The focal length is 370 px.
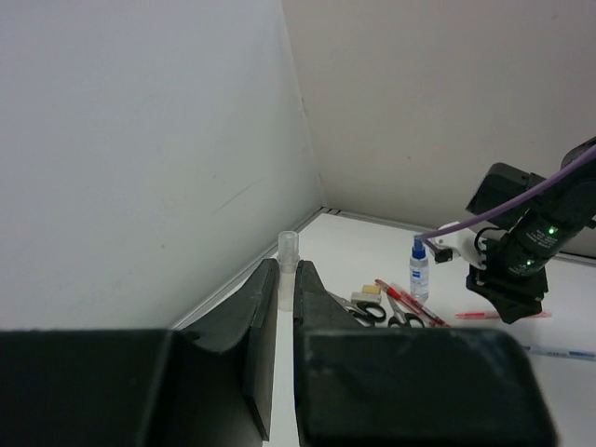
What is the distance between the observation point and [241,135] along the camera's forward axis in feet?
2.667

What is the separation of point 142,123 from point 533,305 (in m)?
0.672

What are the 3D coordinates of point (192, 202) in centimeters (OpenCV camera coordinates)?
(-22.1, -5.3, 74.4)

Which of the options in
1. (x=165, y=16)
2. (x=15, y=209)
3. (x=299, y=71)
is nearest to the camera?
(x=15, y=209)

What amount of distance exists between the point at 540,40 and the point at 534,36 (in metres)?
0.012

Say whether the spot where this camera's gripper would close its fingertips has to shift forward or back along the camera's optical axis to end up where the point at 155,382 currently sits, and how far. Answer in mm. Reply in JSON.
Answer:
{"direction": "back", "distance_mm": 114}

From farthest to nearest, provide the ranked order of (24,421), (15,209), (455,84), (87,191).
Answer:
(455,84) → (87,191) → (15,209) → (24,421)

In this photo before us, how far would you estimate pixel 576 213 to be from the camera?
1.237 feet

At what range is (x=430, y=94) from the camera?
29.62 inches

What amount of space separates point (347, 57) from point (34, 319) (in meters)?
0.781

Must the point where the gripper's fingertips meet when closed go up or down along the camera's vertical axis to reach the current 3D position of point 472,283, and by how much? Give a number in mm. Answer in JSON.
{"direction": "down", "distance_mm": 59}

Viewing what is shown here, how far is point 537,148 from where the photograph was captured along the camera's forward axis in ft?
2.266

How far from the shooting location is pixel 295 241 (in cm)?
13.9

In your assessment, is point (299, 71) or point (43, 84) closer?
point (43, 84)

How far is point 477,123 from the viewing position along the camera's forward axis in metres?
0.730

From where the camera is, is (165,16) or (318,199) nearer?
(165,16)

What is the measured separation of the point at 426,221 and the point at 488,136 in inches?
10.27

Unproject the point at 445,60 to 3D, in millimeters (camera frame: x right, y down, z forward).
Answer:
(283, -326, 703)

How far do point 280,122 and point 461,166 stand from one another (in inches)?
17.11

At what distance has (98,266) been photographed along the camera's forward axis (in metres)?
0.618

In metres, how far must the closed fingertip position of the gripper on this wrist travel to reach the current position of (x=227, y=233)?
0.698

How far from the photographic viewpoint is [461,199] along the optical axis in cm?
83.9

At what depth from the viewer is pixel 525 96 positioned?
658mm

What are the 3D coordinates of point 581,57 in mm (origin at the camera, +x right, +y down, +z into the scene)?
(457, -278, 585)

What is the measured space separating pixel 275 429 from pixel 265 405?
451 mm

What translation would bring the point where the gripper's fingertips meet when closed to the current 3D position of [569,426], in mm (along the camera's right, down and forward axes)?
(326, 220, 279)

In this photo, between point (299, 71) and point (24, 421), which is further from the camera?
point (299, 71)
